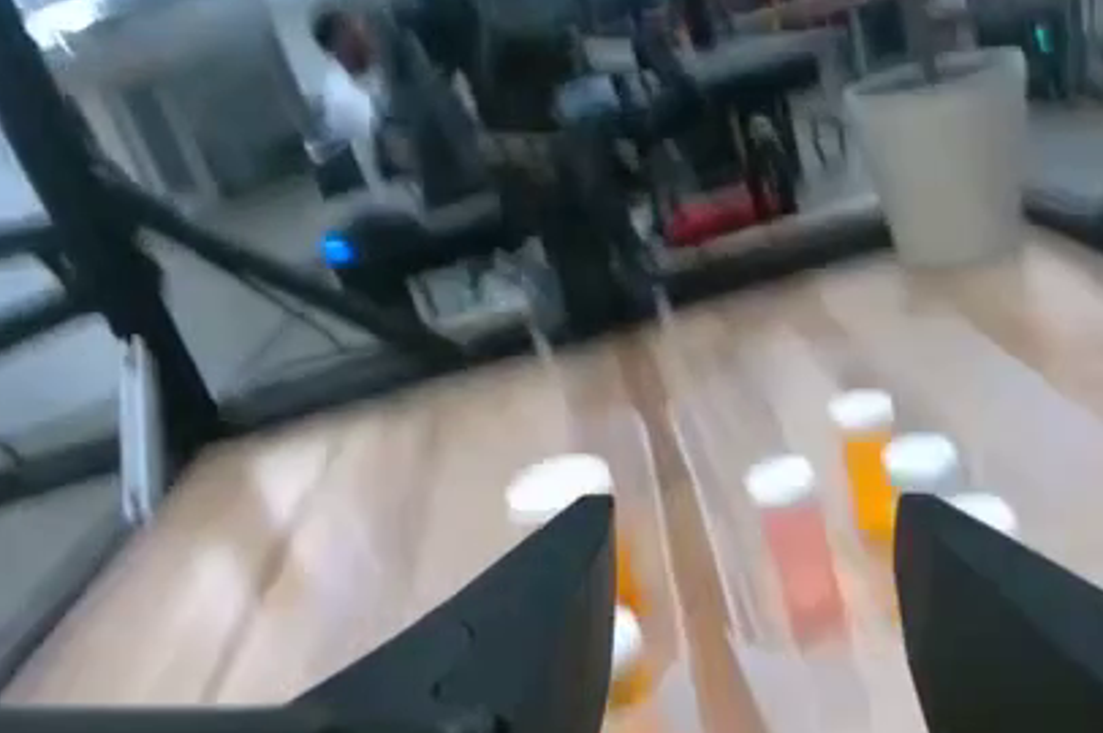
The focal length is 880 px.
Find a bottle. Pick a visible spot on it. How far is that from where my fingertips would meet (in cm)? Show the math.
Where the fingertips would meet: pixel (741, 521), depth ≈ 10.9 cm
Bottle: pixel (859, 408), depth ≈ 39.0 cm
Ahead = object depth − fingertip depth = 39.0 − 10.9 = 28.1 cm
Right of the fingertips ≈ 8.0 cm
Down from the fingertips ≈ -0.2 cm
Total distance = √(ahead² + right² + down²) = √(28.1² + 8.0² + (-0.2)²) = 29.2 cm
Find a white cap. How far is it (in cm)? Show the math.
Position in the image: (539, 487)
Edge pixels: (509, 507), (605, 463)
Span in the image = √((605 − 509)² + (507 − 463)²) = 106 px
True span ≈ 4.8 cm
Depth = focal length × true span ÷ span in the image = 880 × 4.8 ÷ 106 = 39.8 cm
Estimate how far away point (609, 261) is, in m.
0.75
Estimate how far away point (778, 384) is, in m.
0.60
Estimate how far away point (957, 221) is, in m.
0.67
